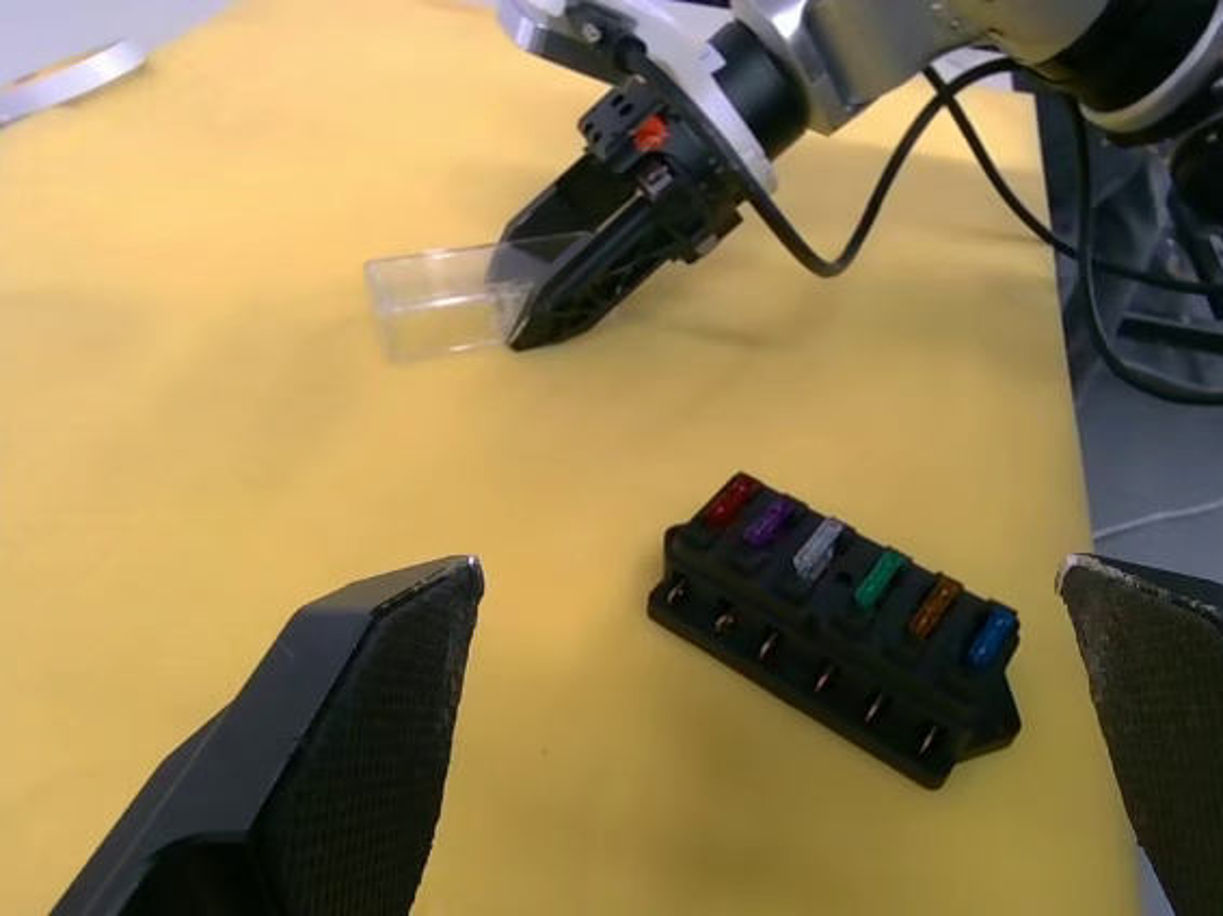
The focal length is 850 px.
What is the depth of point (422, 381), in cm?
32.2
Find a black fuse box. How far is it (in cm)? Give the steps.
Position in the image: (871, 642)
Edges: (684, 525), (1018, 728)
Span in pixels = √((1018 - 684)² + (728 - 525)²) = 391 px
Actual span ≈ 10.4 cm
Depth = focal length × actual span / span in pixels = 850 × 10.4 / 391 = 22.6 cm
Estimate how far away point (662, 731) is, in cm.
23.0
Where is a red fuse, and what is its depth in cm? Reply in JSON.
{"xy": [742, 487], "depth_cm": 24.9}
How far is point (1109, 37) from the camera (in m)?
0.271
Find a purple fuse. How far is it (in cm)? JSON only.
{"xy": [781, 513], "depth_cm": 24.1}
